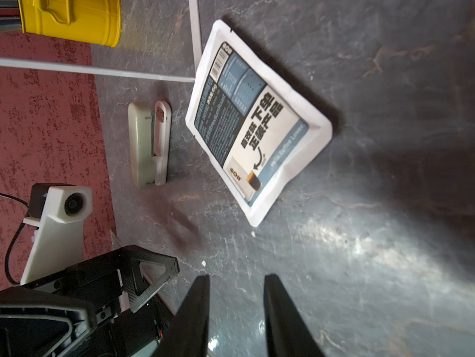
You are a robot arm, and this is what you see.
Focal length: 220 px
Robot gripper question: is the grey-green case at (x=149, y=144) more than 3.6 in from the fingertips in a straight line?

yes

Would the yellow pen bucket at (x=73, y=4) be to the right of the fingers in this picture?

no

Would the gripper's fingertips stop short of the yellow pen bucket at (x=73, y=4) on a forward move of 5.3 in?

yes

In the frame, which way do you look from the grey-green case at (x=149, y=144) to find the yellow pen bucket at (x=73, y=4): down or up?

up

